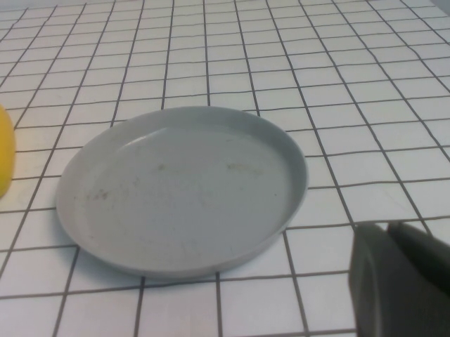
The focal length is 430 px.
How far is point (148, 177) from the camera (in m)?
0.350
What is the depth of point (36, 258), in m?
0.292
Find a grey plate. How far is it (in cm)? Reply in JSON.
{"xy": [176, 190], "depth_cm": 33.5}
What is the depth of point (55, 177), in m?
0.360
